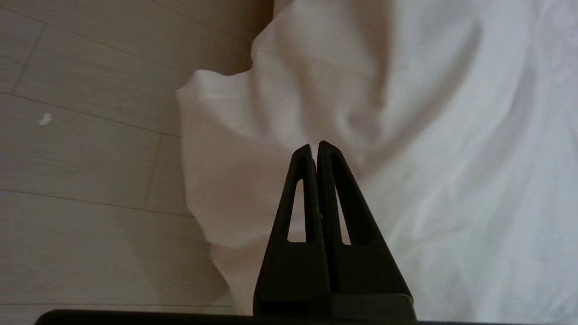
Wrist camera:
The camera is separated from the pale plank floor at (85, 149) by 64 cm.
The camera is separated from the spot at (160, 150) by 72 cm.
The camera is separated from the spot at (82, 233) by 59 cm.
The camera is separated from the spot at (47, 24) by 67 cm.
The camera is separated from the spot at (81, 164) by 63 cm.
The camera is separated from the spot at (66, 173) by 61 cm.
